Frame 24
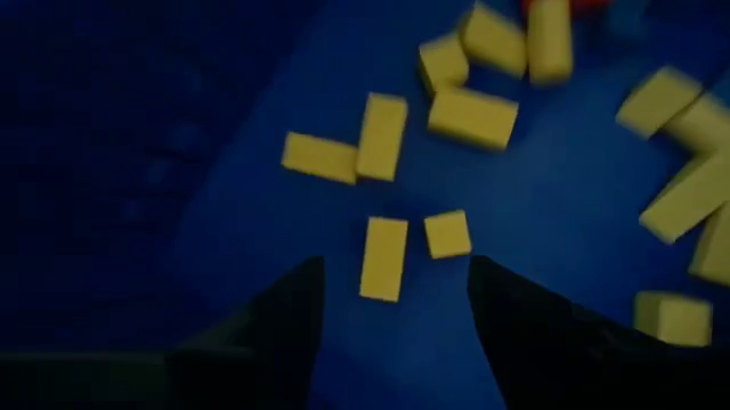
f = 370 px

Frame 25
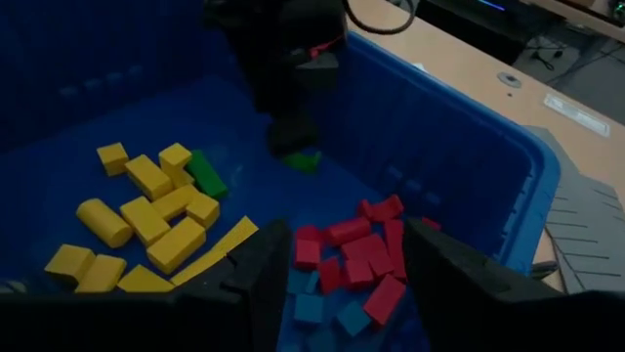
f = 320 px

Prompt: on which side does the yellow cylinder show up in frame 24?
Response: right

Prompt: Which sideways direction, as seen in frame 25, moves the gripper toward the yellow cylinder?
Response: left

